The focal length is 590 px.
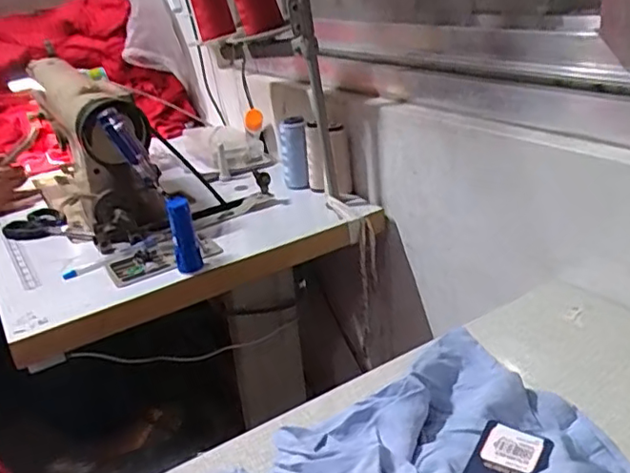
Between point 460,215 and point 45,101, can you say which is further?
point 45,101

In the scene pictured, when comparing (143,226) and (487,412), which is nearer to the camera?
(487,412)

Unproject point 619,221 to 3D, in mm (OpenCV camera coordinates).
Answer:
(316, -15, 614)

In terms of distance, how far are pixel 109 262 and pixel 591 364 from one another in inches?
23.84

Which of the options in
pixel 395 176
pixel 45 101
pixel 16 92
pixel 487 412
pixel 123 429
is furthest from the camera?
pixel 123 429

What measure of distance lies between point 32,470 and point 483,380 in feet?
4.282

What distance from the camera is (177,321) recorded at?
0.909 meters

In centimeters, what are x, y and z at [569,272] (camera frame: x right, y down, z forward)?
(28.9, 4.1, 67.2)

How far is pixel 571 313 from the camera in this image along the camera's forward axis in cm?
60.6

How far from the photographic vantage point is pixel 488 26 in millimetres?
791

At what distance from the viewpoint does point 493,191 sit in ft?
2.315

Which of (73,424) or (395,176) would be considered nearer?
(395,176)

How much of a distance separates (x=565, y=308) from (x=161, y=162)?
34.36 inches

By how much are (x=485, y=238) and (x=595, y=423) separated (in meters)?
0.311

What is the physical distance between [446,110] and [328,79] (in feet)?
1.181

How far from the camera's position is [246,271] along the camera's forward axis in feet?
2.642

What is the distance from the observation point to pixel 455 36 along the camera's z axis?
0.814m

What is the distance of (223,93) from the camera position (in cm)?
140.3

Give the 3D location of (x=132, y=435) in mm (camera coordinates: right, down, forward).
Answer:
(-446, 486, 1449)

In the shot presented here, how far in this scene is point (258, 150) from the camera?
1.160 m

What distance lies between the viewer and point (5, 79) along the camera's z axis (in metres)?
1.269

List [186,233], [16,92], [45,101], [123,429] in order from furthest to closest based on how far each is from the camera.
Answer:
1. [123,429]
2. [16,92]
3. [45,101]
4. [186,233]

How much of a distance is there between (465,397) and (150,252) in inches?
20.12
